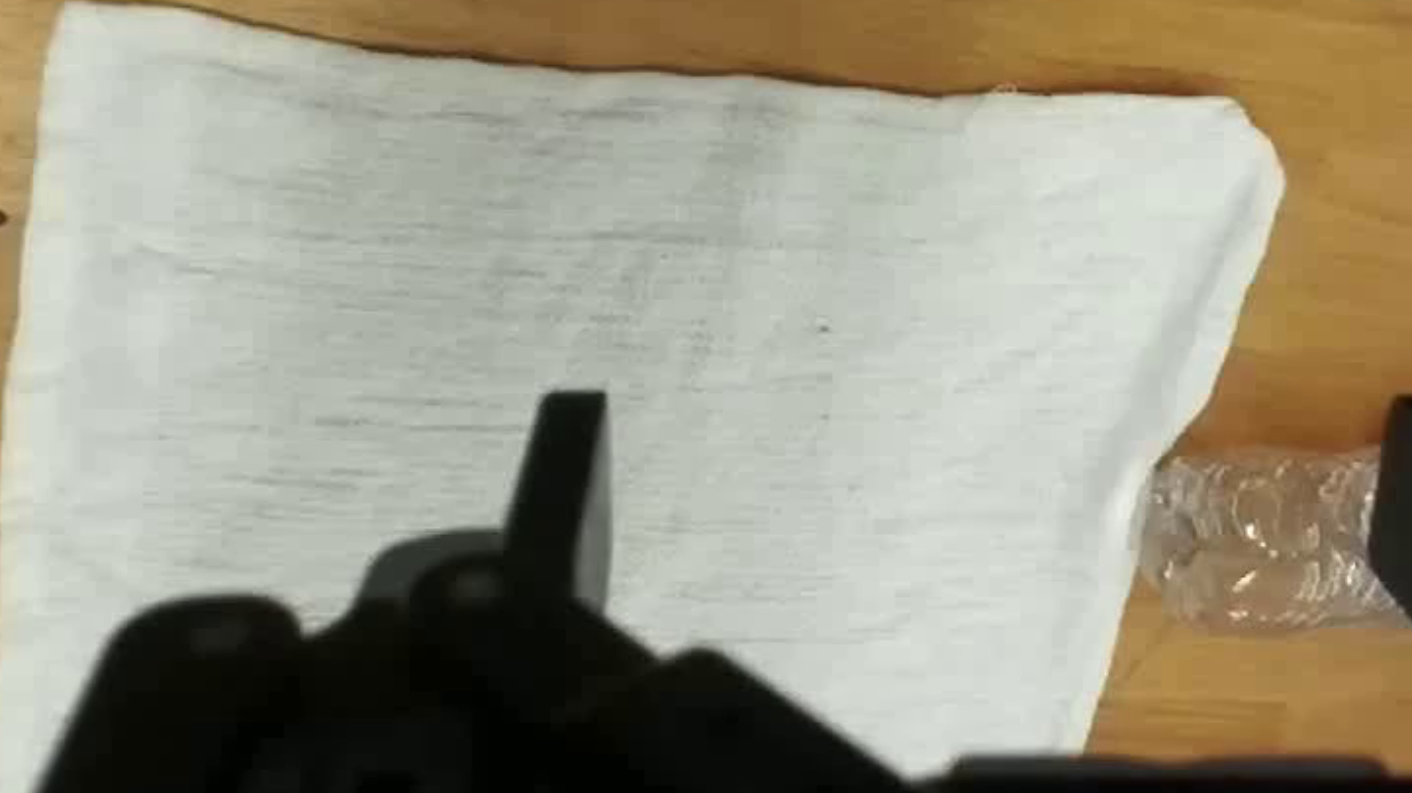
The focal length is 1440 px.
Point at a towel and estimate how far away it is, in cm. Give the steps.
Location: (645, 279)
Opposite edges: (1, 452), (1135, 549)
Apparent span = √((1135 - 1)² + (549 - 452)²) = 1138 px
Real span ≈ 38.9 cm
Distance from the camera = focal length · real span / apparent span = 1440 · 38.9 / 1138 = 49.2 cm
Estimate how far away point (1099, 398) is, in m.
0.51
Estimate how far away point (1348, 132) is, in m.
0.50
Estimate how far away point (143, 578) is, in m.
0.46
